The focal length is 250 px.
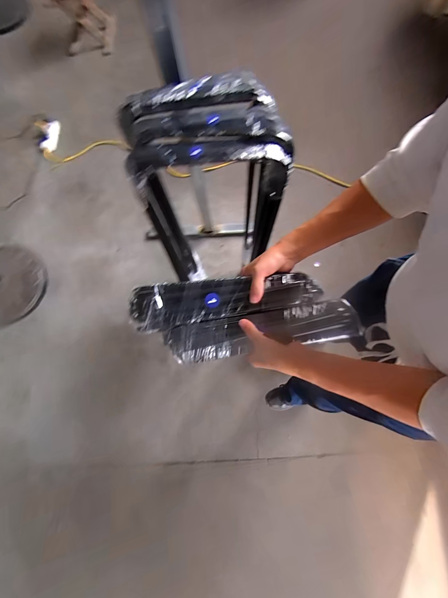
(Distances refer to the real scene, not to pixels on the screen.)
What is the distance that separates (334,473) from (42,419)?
1.352 m

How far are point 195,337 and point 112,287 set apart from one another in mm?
1069

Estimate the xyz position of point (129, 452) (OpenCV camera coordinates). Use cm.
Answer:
(-43.8, 71.2, 117.5)

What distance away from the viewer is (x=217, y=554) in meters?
1.109

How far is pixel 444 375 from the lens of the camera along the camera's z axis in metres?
0.306

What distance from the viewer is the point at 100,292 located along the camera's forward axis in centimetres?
132.5

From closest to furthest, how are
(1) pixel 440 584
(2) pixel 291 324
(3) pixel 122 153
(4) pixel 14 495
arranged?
(2) pixel 291 324 < (1) pixel 440 584 < (4) pixel 14 495 < (3) pixel 122 153

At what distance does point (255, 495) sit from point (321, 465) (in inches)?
13.23

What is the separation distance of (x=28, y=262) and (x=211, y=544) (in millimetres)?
1642

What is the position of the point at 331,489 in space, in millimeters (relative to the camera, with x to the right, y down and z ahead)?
(500, 886, 1179)

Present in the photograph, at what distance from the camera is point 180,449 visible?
119.8 centimetres

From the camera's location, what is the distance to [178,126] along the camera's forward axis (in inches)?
20.40

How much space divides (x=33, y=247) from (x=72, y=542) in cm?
150.3

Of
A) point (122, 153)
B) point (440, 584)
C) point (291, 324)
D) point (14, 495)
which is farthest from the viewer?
point (122, 153)

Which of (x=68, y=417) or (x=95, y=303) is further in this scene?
(x=95, y=303)

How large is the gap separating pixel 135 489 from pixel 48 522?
50.4 centimetres

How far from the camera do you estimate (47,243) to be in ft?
4.617

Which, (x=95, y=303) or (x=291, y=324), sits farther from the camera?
(x=95, y=303)

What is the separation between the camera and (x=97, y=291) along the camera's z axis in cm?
132.4

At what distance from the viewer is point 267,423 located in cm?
123.6

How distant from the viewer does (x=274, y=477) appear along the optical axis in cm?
118.6

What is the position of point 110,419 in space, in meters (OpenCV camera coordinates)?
(-0.534, 0.567, 1.192)
